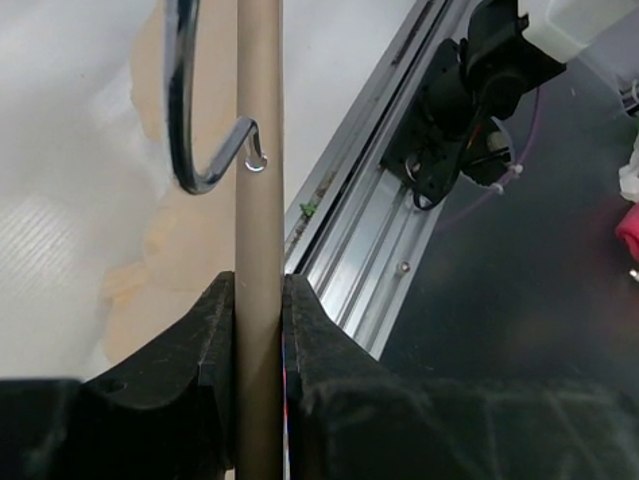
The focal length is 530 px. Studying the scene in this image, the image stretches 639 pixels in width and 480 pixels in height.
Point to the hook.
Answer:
[179,54]

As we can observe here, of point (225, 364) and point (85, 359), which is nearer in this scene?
point (225, 364)

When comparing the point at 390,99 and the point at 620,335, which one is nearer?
the point at 390,99

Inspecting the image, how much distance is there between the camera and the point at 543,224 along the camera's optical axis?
23.32 inches

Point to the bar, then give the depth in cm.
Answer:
(258, 96), 11.7 cm

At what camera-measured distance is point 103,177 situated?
369 mm

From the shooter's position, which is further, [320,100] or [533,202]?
[533,202]

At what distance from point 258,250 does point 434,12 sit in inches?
22.85

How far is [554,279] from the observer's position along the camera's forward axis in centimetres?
57.6

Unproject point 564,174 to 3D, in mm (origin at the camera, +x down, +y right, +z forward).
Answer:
(-77, 287, 636)

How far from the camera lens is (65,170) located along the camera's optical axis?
0.36 metres

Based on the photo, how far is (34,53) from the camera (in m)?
0.37

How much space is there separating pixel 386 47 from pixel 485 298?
0.899 ft

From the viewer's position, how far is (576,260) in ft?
1.98

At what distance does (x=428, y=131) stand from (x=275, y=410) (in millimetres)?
459

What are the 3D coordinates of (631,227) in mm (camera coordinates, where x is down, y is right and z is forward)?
(-16, 366, 641)

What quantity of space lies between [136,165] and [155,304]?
4.14 inches

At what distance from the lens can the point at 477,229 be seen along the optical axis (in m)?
0.54

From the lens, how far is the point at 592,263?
0.61 meters
